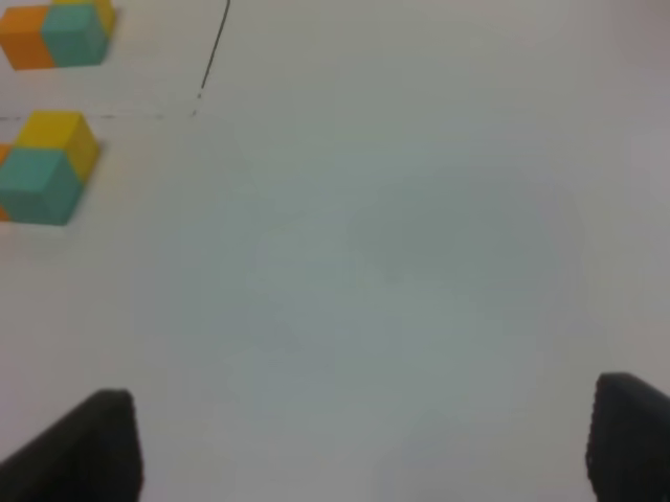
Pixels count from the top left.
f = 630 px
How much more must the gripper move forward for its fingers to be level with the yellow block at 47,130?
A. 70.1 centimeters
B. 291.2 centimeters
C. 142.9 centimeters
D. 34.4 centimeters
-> D
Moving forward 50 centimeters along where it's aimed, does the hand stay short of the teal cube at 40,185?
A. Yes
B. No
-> B
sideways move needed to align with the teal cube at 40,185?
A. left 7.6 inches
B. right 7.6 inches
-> A
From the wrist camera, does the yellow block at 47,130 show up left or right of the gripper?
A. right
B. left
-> B
